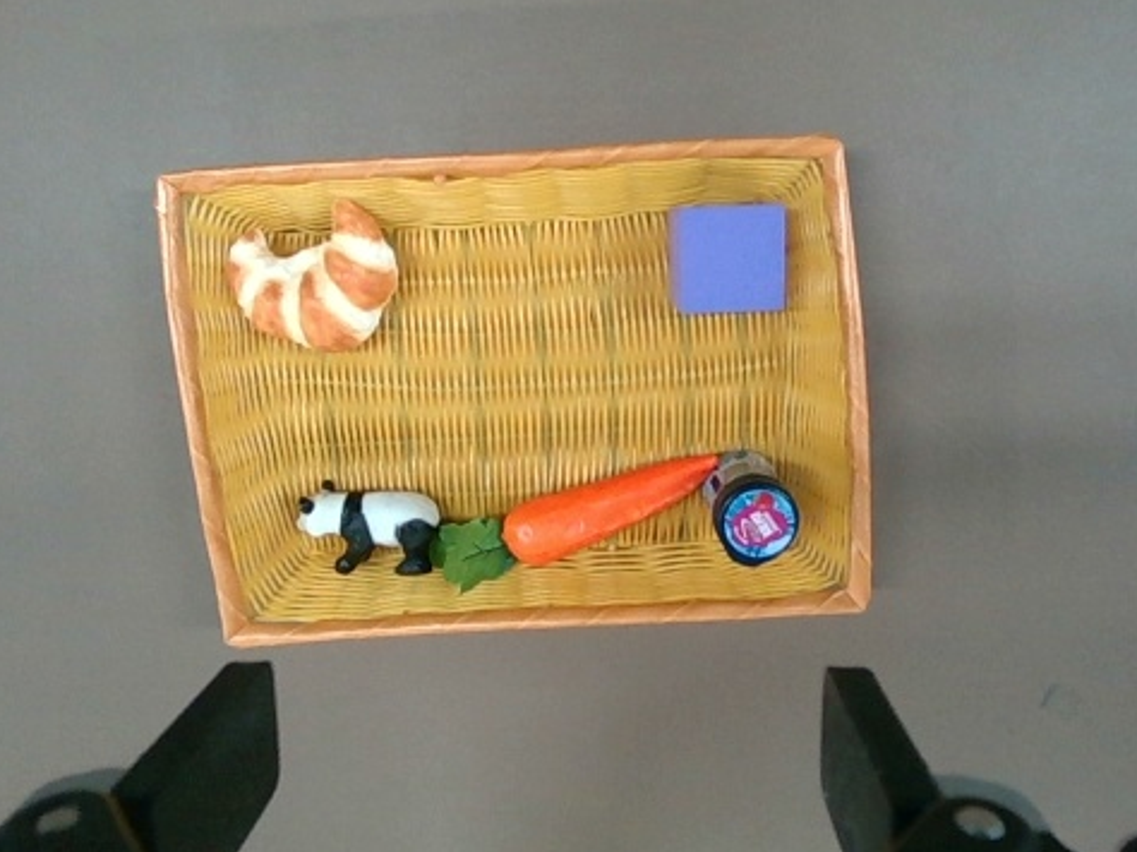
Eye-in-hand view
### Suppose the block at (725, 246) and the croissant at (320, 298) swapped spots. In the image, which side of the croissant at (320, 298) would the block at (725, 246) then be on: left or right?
Left

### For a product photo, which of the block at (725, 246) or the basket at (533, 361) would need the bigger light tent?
The basket

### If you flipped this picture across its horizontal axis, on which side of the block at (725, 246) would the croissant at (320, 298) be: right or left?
Left

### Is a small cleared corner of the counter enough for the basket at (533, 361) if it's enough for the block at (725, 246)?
No

